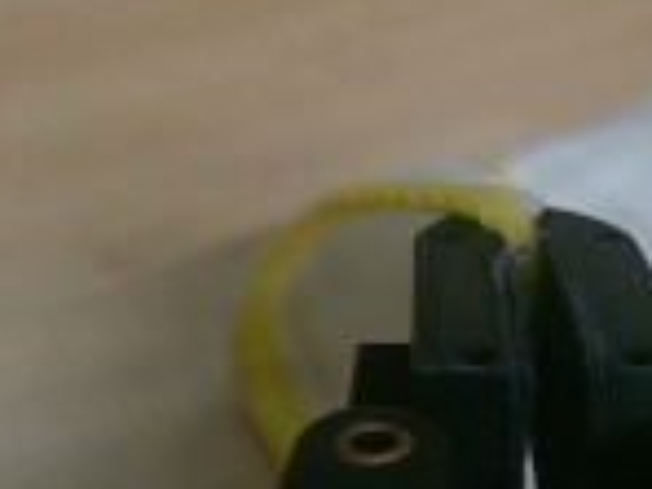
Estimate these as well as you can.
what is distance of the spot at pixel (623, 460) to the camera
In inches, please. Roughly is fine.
Its depth is about 3 inches.

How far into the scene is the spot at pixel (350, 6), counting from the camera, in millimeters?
179 millimeters or so.

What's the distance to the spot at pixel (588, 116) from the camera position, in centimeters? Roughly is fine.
Close to 18 centimeters.

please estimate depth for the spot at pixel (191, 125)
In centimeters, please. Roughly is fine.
About 16 centimeters.

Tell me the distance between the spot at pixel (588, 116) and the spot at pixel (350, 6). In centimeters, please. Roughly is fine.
About 5 centimeters apart.

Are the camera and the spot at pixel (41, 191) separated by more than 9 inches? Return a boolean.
False

